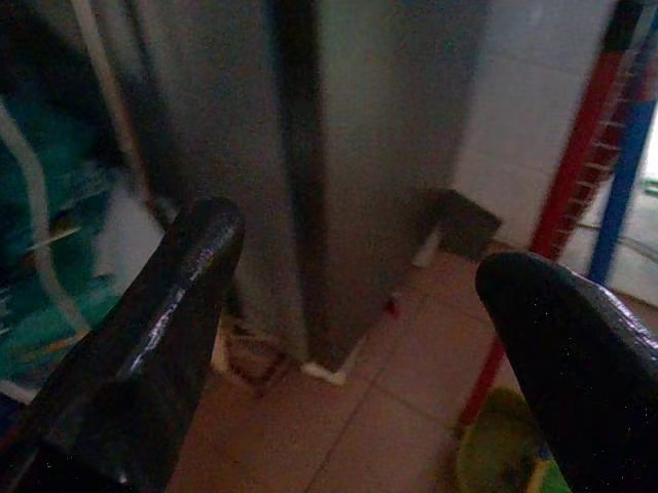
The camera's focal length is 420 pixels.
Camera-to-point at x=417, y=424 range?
Roughly 859 mm.
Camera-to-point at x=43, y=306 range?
Roughly 453 mm.
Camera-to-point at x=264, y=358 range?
Roughly 897 mm.
